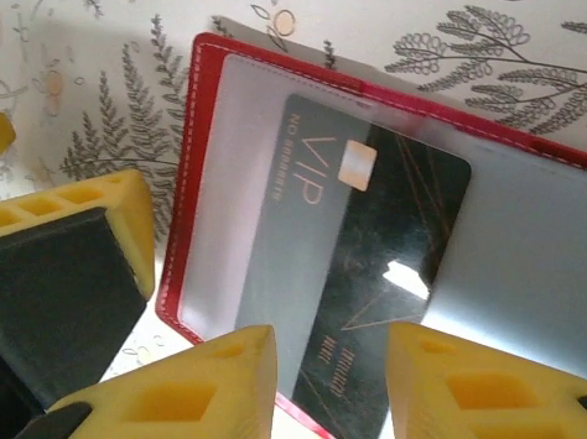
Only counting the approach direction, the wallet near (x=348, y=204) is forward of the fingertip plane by 3.5 centimeters.
